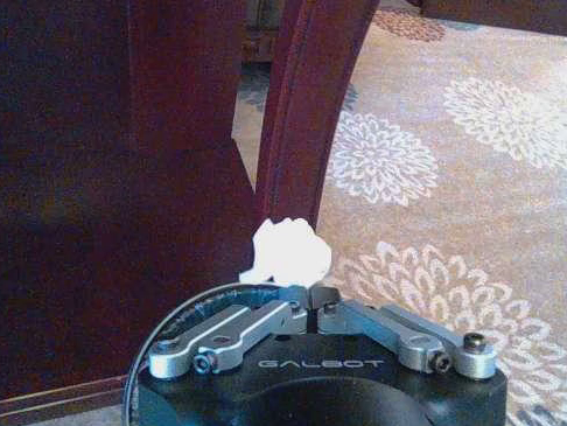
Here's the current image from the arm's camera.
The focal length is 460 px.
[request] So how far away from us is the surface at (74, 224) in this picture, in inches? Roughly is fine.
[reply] Close to 27 in.
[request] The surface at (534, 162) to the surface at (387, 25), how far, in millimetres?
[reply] It comes to 785 mm.
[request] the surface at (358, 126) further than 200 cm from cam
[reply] nope
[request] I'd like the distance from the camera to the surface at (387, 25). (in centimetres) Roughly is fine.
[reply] I'd say 164 cm.
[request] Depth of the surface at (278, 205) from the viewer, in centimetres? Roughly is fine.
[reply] That's 49 cm.
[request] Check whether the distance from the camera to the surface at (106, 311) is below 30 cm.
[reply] nope
